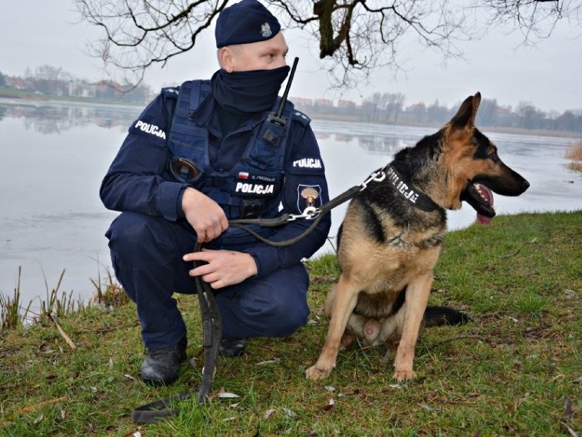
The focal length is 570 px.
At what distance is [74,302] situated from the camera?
5.46 metres

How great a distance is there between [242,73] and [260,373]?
69.0 inches

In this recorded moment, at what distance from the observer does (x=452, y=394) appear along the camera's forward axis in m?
2.91

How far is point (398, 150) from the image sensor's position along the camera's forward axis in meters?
3.59

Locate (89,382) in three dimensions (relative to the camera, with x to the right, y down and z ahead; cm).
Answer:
(-119, 97, 333)

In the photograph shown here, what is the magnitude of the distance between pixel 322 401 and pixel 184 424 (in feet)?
2.44

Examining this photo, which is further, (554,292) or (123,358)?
(554,292)

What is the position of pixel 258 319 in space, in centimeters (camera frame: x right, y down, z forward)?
(-18, 57, 316)

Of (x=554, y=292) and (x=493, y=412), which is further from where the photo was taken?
(x=554, y=292)

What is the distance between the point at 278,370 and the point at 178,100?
1701 millimetres

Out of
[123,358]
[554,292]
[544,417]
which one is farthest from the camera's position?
[554,292]

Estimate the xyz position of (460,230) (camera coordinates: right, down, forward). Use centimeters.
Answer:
(242, 18, 811)

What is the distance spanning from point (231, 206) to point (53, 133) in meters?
17.0

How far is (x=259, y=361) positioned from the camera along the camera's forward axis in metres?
3.61

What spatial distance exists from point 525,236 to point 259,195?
507cm

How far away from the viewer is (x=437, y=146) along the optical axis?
133 inches

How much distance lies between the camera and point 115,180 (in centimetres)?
306

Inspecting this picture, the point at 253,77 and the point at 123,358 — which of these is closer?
the point at 253,77

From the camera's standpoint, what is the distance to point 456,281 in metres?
5.14

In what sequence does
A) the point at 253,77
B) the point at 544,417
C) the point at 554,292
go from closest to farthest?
the point at 544,417
the point at 253,77
the point at 554,292

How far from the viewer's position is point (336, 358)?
3.48 metres

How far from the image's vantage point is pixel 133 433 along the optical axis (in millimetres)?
2657

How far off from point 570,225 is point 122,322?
6.15 metres
